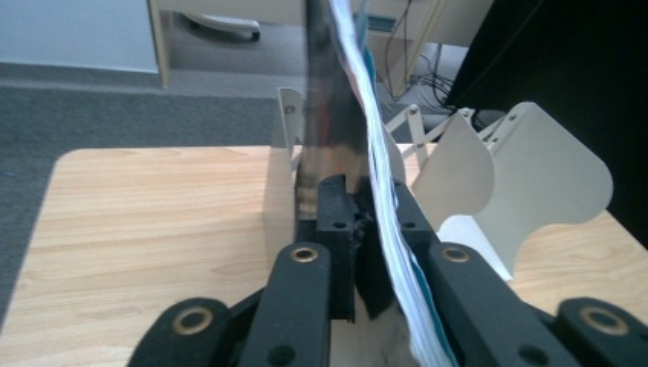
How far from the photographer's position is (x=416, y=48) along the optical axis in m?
1.674

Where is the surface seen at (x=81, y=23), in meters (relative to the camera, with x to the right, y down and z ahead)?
(-0.897, -0.591, 1.216)

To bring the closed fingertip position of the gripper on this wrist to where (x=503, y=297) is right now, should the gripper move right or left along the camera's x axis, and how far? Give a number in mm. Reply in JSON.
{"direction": "right", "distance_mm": 22}

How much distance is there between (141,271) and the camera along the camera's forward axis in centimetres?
31.9

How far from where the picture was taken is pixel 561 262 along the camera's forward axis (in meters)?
0.454

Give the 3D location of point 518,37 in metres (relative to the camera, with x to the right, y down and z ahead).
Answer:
(0.801, -0.603, 1.356)

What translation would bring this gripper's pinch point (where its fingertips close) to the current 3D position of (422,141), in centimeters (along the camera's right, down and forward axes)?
(10.6, -5.7, 27.6)

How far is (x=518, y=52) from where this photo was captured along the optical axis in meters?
1.406

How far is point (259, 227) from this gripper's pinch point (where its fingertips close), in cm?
28.5

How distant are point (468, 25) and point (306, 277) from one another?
6.318 feet

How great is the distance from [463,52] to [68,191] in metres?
2.266

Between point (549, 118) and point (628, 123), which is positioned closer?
point (549, 118)

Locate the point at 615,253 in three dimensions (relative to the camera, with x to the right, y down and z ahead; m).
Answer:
(0.434, 0.104, 0.492)

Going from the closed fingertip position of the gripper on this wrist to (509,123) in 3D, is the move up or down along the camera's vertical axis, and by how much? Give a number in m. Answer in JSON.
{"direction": "up", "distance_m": 0.080}

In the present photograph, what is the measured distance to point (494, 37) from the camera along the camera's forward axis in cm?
145.8

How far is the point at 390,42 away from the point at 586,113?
3.145 ft

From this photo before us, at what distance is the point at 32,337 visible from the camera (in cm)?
26.7

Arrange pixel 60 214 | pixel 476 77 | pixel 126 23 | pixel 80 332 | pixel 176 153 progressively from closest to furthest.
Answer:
pixel 80 332
pixel 60 214
pixel 176 153
pixel 126 23
pixel 476 77

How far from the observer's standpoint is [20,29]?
119.3 centimetres

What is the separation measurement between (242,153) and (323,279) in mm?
409

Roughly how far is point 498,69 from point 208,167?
1.496 metres

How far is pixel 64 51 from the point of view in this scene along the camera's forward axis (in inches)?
50.33

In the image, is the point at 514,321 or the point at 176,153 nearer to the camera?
the point at 514,321

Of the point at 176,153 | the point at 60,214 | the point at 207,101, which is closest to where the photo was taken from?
the point at 60,214

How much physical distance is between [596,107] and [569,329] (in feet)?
4.983

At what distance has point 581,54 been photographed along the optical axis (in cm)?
126.6

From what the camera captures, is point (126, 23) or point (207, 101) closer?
point (126, 23)
